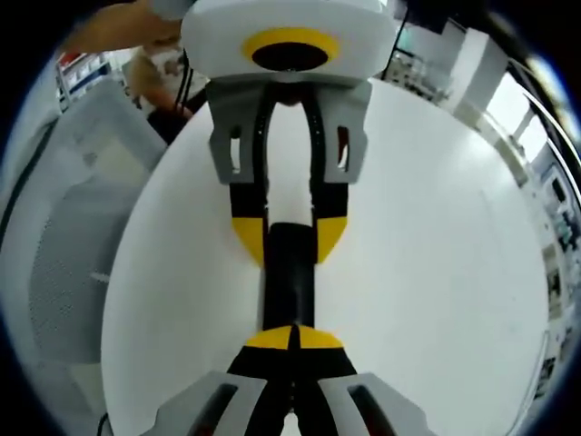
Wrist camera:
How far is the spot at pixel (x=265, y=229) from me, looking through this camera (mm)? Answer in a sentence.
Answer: The picture puts the spot at pixel (x=265, y=229) at a depth of 134 millimetres.
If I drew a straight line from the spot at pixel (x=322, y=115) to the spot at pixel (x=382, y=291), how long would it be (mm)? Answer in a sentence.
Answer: Measured point to point, the spot at pixel (x=322, y=115) and the spot at pixel (x=382, y=291) are 149 millimetres apart.
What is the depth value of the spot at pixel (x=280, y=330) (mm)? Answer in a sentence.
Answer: The spot at pixel (x=280, y=330) is at a depth of 101 millimetres.
